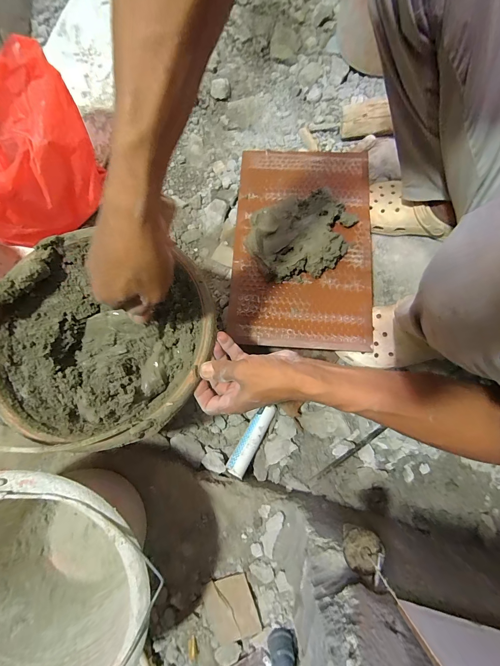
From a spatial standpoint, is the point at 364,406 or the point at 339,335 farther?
the point at 339,335

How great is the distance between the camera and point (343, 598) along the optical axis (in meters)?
0.255

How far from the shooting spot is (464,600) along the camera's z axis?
0.926 feet

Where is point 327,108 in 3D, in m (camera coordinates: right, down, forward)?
(0.177, -0.516, 0.672)

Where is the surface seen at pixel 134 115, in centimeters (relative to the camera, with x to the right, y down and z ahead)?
(-7.2, -13.6, 18.2)

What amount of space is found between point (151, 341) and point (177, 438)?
0.206m

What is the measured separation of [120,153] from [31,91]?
397 millimetres

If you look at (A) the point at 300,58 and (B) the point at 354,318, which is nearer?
(B) the point at 354,318

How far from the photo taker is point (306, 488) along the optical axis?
0.489m

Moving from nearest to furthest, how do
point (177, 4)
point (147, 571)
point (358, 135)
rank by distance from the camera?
point (177, 4), point (147, 571), point (358, 135)

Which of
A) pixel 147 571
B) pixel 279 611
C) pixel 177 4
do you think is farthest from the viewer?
pixel 279 611

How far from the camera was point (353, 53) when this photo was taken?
0.654 metres

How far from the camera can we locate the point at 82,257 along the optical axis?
0.387m

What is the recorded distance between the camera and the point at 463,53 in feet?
0.978

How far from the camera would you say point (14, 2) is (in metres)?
0.605

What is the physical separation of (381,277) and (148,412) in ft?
1.613

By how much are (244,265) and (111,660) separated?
1.713ft

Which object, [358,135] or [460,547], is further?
[358,135]

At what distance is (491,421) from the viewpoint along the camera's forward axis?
28.6 centimetres

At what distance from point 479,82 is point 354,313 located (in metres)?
0.312

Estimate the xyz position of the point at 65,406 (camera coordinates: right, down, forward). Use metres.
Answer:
(-0.237, 0.094, 0.375)

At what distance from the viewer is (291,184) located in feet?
1.881

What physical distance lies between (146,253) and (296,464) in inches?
16.78
